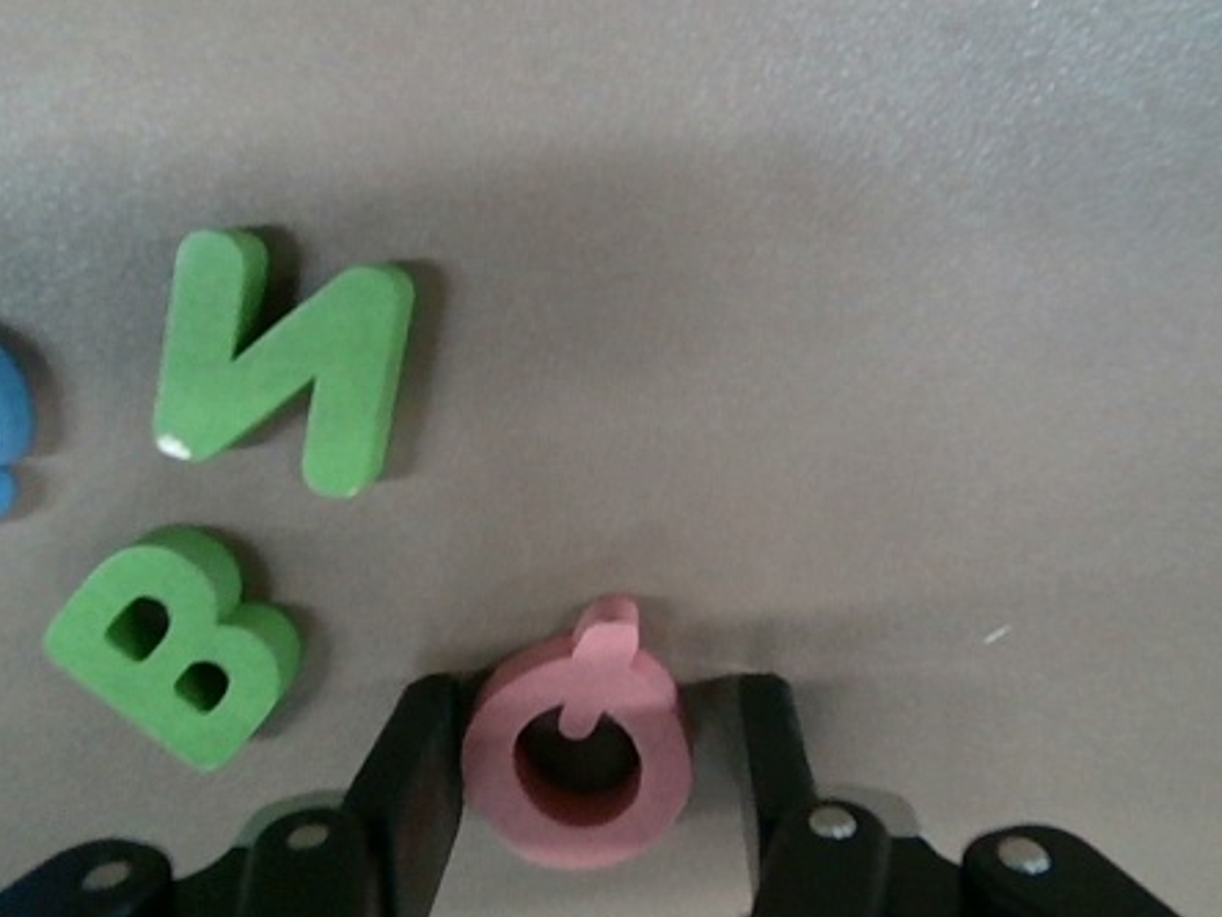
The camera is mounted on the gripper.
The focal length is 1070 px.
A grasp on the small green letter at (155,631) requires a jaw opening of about 3.1 cm.
